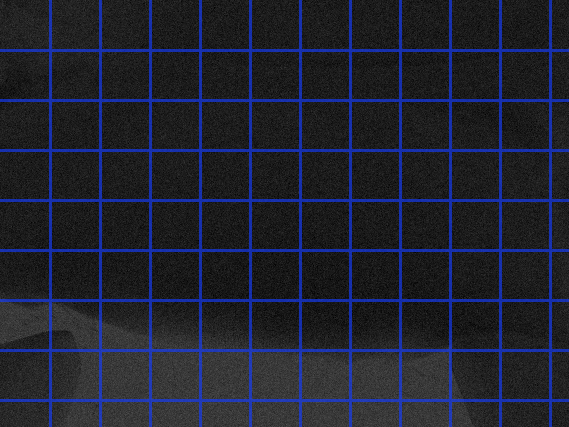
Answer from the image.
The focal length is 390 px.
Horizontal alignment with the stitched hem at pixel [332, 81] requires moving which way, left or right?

right

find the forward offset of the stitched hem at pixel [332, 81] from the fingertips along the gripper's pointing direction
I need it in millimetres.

59

